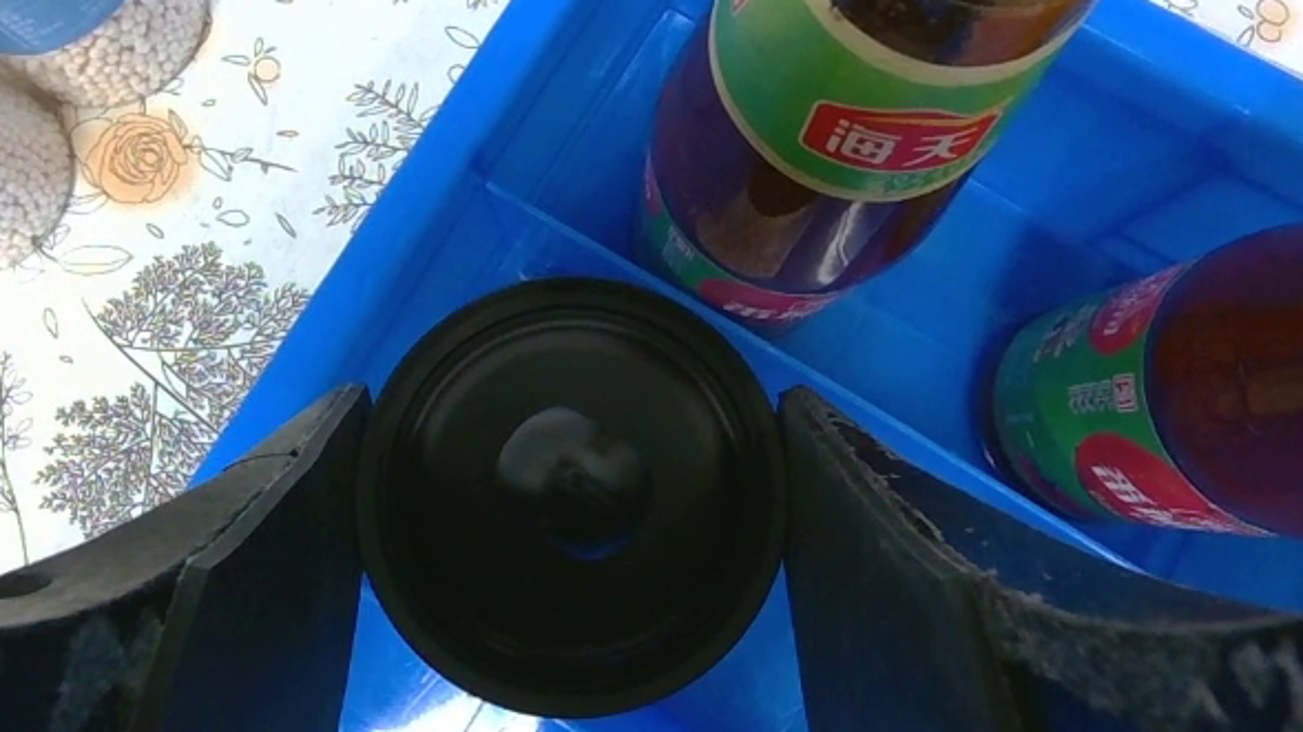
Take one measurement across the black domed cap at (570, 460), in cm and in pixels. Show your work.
Actual size ≈ 5.9 cm
Edge pixels: (570, 279), (570, 715)
Size in the image = 715 - 279 = 436 px
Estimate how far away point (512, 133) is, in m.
0.191
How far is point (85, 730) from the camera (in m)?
0.062
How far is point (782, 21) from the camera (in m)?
0.106
